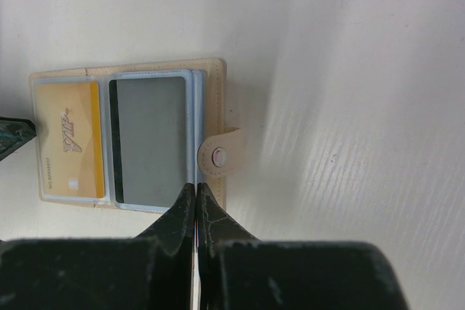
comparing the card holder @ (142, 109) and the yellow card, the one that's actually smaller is the yellow card.
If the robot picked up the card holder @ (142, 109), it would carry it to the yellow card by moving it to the left in the frame.
